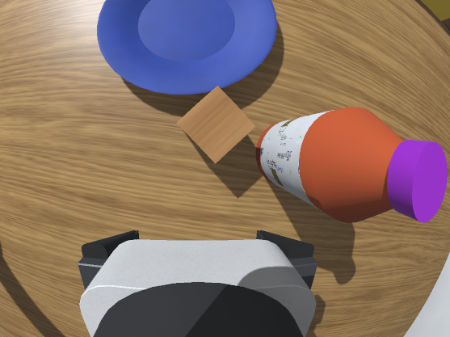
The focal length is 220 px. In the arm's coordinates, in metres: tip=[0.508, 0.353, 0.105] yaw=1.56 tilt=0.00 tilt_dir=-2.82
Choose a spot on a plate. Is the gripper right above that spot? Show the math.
Plate: pixel (185, 41)
Going straight down, the gripper lands at: (197, 201)
Error right in the image ≈ -0.012 m
Error up in the image ≈ 0.152 m
Image right, in the arm's axes = (cos(yaw), sin(yaw)) = (cos(1.56), sin(1.56)) = (0.011, 1.000)
Image up, in the arm's axes = (-sin(yaw), cos(yaw)) = (-1.000, 0.011)
Move = error right · image right + error up · image up = -0.012 · (0.011, 1.000) + 0.152 · (-1.000, 0.011) = (-0.152, -0.010) m
Goal = tip + move = (0.508, 0.353) + (-0.152, -0.010) = (0.356, 0.343) m
Distance to move = √((-0.152)² + (-0.010)²) = 0.152 m
Lined up (within 0.02 m)? 0.152 ≥ 0.02, so no
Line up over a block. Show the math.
Block: pixel (216, 124)
Going straight down, the gripper lands at: (197, 201)
Error right in the image ≈ 0.013 m
Error up in the image ≈ 0.067 m
Image right, in the arm's axes = (cos(yaw), sin(yaw)) = (cos(1.56), sin(1.56)) = (0.011, 1.000)
Image up, in the arm's axes = (-sin(yaw), cos(yaw)) = (-1.000, 0.011)
Move = error right · image right + error up · image up = 0.013 · (0.011, 1.000) + 0.067 · (-1.000, 0.011) = (-0.067, 0.014) m
Goal = tip + move = (0.508, 0.353) + (-0.067, 0.014) = (0.441, 0.367) m
Distance to move = √((-0.067)² + 0.014²) = 0.068 m
Lined up before the move (within 0.02 m)? 0.068 ≥ 0.02, so no
